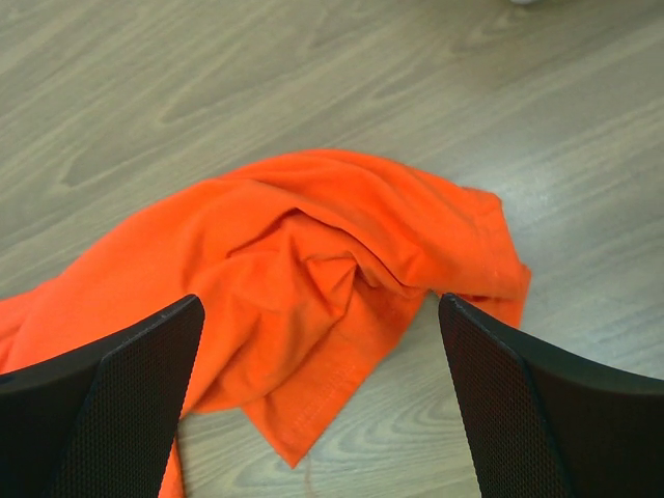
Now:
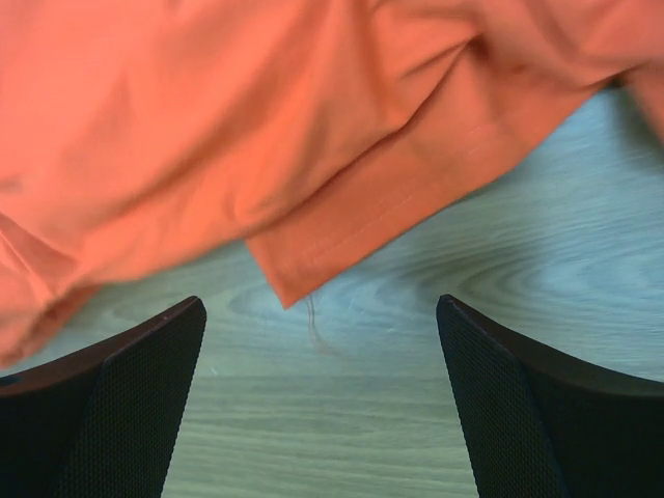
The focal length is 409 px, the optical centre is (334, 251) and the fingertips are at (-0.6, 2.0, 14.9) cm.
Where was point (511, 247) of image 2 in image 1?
[415, 392]
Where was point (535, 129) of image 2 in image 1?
[401, 322]
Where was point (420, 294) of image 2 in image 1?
[368, 438]
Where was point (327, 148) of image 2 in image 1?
[304, 336]
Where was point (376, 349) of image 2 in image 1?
[347, 488]
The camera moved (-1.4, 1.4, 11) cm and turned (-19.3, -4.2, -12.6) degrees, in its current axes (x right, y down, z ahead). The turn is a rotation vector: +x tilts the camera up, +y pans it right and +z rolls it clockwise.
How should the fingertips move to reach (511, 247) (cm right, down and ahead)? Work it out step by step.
Same point in image 1: (415, 392)
Lens distortion: small
Without the rotation = (415, 392) rotated by (19.3, 4.2, 12.6) degrees = (424, 268)
Disparity in x = 424 - 511 = -87 px
Pixels from centre = 424 - 334 = 90 px
Depth = (focal length * move right - pixels from centre * move ahead) / disparity = (409 * (-1.4) - 90 * 11) / (-87) = (-572.6 - 990) / (-87) = -1562.6 / (-87) = 18.0 cm
Right of the camera = (x - centre x) * depth / focal length = (511 - 334) * 18.0 / 409 = 7.8 cm
Down from the camera = (y - centre y) * depth / focal length = (247 - 251) * 18.0 / 409 = -0.2 cm
Offset = (right, down, depth) - fingertips = (7.8, -0.2, 18.0) - (-0.6, 2.0, 14.9) = (8.4, -2.2, 3.1) cm
Is that point where the fingertips would close? no
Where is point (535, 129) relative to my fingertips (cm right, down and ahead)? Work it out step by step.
Same point in image 1: (401, 322)
Lens distortion: small
Without the rotation = (401, 322) rotated by (19.3, 4.2, 12.6) degrees = (430, 200)
Disparity in x = 430 - 535 = -105 px
Pixels from centre = 430 - 334 = 96 px
Depth = (focal length * move right - pixels from centre * move ahead) / disparity = (409 * (-1.4) - 96 * 11) / (-105) = (-572.6 - 1056) / (-105) = -1628.6 / (-105) = 15.5 cm
Right of the camera = (x - centre x) * depth / focal length = (535 - 334) * 15.5 / 409 = 7.6 cm
Down from the camera = (y - centre y) * depth / focal length = (129 - 251) * 15.5 / 409 = -4.6 cm
Offset = (right, down, depth) - fingertips = (7.6, -4.6, 15.5) - (-0.6, 2.0, 14.9) = (8.2, -6.6, 0.6) cm
Is that point where the fingertips would close? no
